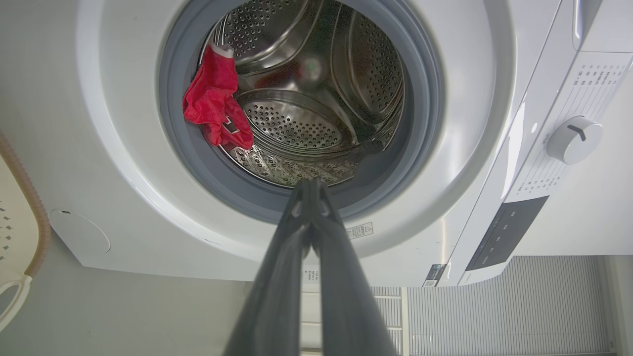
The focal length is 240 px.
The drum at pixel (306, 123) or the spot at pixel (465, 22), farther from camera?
drum at pixel (306, 123)
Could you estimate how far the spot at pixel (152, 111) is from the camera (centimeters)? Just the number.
31.3
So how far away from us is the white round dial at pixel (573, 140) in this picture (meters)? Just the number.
0.273
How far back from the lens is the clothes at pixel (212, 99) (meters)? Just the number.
0.364
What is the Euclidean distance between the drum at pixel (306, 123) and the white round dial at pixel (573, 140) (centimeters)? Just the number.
57.5
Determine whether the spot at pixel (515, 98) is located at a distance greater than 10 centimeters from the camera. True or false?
True.
